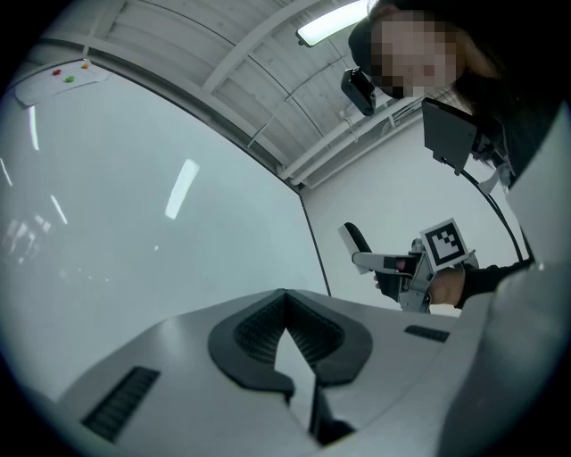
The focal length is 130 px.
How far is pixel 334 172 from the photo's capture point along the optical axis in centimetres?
163.1

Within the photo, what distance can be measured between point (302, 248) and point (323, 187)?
1.498 m

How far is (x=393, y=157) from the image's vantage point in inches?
48.76

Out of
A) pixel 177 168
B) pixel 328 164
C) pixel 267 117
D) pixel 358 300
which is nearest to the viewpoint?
pixel 177 168

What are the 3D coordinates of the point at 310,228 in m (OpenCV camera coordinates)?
(0.115, 0.010, 0.594)

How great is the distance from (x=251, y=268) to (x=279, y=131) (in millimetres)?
1721

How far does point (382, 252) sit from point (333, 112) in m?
1.690

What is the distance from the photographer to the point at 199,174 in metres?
0.256

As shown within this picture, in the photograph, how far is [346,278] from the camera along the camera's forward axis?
1.167 meters

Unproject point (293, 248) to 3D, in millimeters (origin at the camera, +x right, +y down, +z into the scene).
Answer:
(30, 66, 405)

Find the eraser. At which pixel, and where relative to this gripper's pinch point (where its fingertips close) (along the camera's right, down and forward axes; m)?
[357, 240], offset (0.149, -0.024, 0.158)

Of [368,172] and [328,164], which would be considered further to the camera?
[328,164]

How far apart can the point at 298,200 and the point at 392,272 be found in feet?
1.781

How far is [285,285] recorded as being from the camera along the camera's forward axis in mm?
294

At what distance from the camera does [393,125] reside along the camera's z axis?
115.7cm

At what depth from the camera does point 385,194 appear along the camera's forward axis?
1194 millimetres

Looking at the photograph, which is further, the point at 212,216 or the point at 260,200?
the point at 260,200

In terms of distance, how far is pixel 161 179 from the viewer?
0.591 ft
